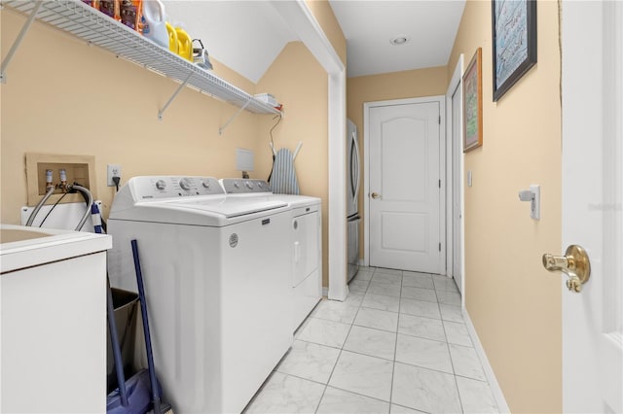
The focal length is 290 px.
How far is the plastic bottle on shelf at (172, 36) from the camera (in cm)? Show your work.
Endpoints: (169, 22), (174, 52)
Actual size ≈ 16.8 cm
Size in pixels = √((174 − 169)² + (52 − 22)²) = 30 px
Distance from the camera = focal length × actual size / size in pixels = 290 × 16.8 / 30 = 162.4 cm
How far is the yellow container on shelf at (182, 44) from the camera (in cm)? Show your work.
Endpoints: (182, 28), (186, 59)
Actual size ≈ 18.1 cm
Size in pixels = √((186 − 182)² + (59 − 28)²) = 31 px
Distance from the camera = focal length × actual size / size in pixels = 290 × 18.1 / 31 = 169.3 cm
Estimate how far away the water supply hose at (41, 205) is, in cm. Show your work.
Endpoints: (53, 185), (26, 226)
Actual size ≈ 20.2 cm
Size in pixels = √((53 − 26)² + (226 − 185)²) = 49 px
Distance from the camera = focal length × actual size / size in pixels = 290 × 20.2 / 49 = 119.6 cm
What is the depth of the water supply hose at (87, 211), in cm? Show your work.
Endpoints: (73, 183), (80, 230)
Actual size ≈ 22.1 cm
Size in pixels = √((80 − 73)² + (230 − 183)²) = 48 px
Distance from the camera = focal length × actual size / size in pixels = 290 × 22.1 / 48 = 133.5 cm
